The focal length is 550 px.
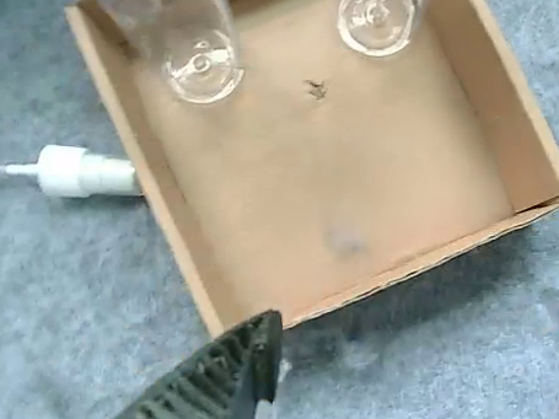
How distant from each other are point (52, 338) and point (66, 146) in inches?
3.48

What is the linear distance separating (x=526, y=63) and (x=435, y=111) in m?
0.052

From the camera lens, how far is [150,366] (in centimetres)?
25.2

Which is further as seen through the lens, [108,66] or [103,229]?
[103,229]

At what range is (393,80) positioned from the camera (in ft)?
0.869

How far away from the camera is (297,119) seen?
0.869 feet

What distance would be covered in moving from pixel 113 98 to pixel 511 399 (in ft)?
0.701

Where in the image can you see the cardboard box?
(410, 259)

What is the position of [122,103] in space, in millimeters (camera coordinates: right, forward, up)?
(-63, 233, 43)

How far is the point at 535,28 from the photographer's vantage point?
26.6 cm

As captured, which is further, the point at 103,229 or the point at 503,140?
the point at 103,229

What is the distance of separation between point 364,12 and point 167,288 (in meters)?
0.159

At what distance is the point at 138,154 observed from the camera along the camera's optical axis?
0.225m

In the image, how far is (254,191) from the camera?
26.1 cm

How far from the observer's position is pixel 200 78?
26.3 cm

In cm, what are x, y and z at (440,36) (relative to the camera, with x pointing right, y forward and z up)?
(7.7, 26.4, 8.3)

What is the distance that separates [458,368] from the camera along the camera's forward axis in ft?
0.798
